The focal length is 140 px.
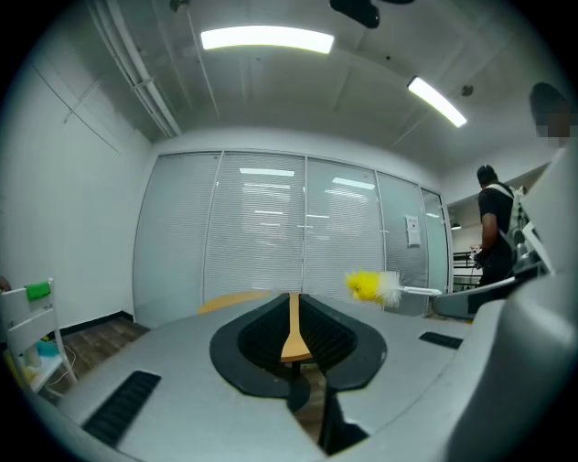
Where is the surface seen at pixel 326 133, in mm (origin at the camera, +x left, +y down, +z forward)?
(-566, -1505, 1807)

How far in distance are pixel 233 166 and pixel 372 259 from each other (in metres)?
2.094

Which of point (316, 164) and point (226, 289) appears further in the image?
point (316, 164)

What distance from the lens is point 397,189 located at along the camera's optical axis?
1831 millimetres

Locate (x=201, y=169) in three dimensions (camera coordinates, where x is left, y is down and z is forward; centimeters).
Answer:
(110.1, -76.7, 148.1)

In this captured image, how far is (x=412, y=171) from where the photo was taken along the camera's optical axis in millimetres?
1978

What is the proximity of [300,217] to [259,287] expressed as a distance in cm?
88.7

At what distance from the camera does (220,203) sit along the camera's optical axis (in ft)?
4.748

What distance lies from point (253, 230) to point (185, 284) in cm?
98.4

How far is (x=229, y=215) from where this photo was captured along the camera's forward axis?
4.725 ft

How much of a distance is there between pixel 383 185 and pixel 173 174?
298.7 centimetres

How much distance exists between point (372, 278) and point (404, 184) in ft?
8.705

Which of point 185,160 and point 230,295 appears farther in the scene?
point 185,160

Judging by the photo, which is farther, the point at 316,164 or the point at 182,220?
the point at 316,164

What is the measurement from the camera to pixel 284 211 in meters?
1.534

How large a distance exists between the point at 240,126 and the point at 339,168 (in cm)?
155.5

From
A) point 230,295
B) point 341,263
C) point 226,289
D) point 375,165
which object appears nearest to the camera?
point 230,295

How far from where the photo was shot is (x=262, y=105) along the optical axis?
69.19 inches

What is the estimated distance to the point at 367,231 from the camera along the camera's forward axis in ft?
5.346

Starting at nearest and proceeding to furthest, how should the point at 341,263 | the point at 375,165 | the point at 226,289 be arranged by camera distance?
the point at 226,289, the point at 341,263, the point at 375,165

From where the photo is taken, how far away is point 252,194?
1.517 m

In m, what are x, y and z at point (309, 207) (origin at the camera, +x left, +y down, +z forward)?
(-0.240, -0.279, 1.582)

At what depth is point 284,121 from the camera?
1.748 meters
